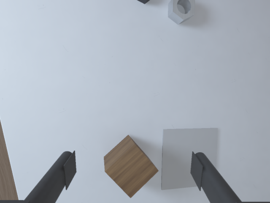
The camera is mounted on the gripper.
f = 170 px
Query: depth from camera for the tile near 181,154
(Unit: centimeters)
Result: Roughly 30.8 cm from the viewpoint.
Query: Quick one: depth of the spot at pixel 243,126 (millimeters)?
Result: It's 335 mm away.
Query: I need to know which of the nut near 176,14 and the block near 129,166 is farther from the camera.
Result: The farther one is the nut.
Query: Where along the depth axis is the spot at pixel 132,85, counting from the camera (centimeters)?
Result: Estimated at 28.6 cm.
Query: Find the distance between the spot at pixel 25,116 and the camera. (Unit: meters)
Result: I'd estimate 0.255 m.
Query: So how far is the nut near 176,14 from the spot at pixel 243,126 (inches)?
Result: ~9.7 in
